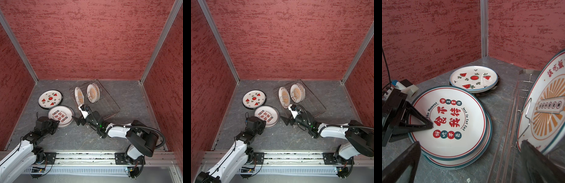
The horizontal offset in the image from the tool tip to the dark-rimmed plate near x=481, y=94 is 0.049 meters to the right.
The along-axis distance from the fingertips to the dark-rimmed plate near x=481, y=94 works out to 0.267 meters.
